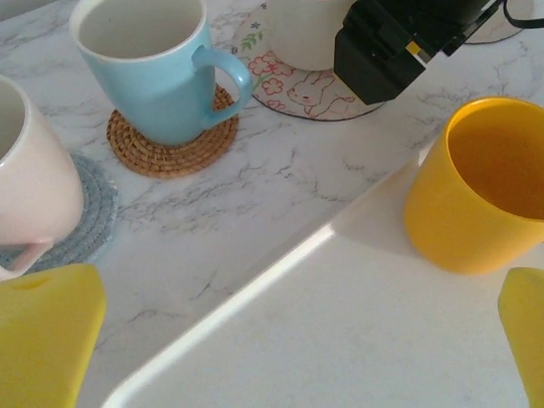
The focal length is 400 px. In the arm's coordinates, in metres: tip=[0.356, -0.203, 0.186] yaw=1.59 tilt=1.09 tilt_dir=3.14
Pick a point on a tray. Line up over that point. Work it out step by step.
Tray: pixel (329, 338)
Going straight down, the gripper lands at: (290, 366)
Error right in the picture ≈ 0.023 m
Error up in the picture ≈ 0.017 m
Picture right, in the arm's axes = (cos(yaw), sin(yaw)) = (cos(1.59), sin(1.59)) = (-0.019, 1.000)
Picture up, in the arm's axes = (-sin(yaw), cos(yaw)) = (-1.000, -0.019)
Move = error right × picture right + error up × picture up = 0.023 × (-0.019, 1.000) + 0.017 × (-1.000, -0.019) = (-0.017, 0.023) m
Goal = tip + move = (0.356, -0.203) + (-0.017, 0.023) = (0.339, -0.180) m
Distance to move = √((-0.017)² + 0.023²) = 0.029 m
Lined up to begin with (within 0.02 m)? 0.029 ≥ 0.02, so no
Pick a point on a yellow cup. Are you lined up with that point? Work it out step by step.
Yellow cup: pixel (505, 182)
Going straight down, the gripper lands at: (290, 366)
Error right in the picture ≈ 0.145 m
Error up in the picture ≈ 0.112 m
Picture right, in the arm's axes = (cos(yaw), sin(yaw)) = (cos(1.59), sin(1.59)) = (-0.019, 1.000)
Picture up, in the arm's axes = (-sin(yaw), cos(yaw)) = (-1.000, -0.019)
Move = error right × picture right + error up × picture up = 0.145 × (-0.019, 1.000) + 0.112 × (-1.000, -0.019) = (-0.115, 0.143) m
Goal = tip + move = (0.356, -0.203) + (-0.115, 0.143) = (0.241, -0.060) m
Distance to move = √((-0.115)² + 0.143²) = 0.184 m
Lined up (within 0.02 m)? 0.184 ≥ 0.02, so no
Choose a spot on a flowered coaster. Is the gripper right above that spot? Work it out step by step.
Flowered coaster: pixel (279, 91)
Going straight down, the gripper lands at: (290, 366)
Error right in the picture ≈ -0.016 m
Error up in the picture ≈ 0.221 m
Picture right, in the arm's axes = (cos(yaw), sin(yaw)) = (cos(1.59), sin(1.59)) = (-0.019, 1.000)
Picture up, in the arm's axes = (-sin(yaw), cos(yaw)) = (-1.000, -0.019)
Move = error right × picture right + error up × picture up = -0.016 × (-0.019, 1.000) + 0.221 × (-1.000, -0.019) = (-0.221, -0.020) m
Goal = tip + move = (0.356, -0.203) + (-0.221, -0.020) = (0.135, -0.223) m
Distance to move = √((-0.221)² + (-0.020)²) = 0.222 m
Lined up (within 0.02 m)? 0.222 ≥ 0.02, so no
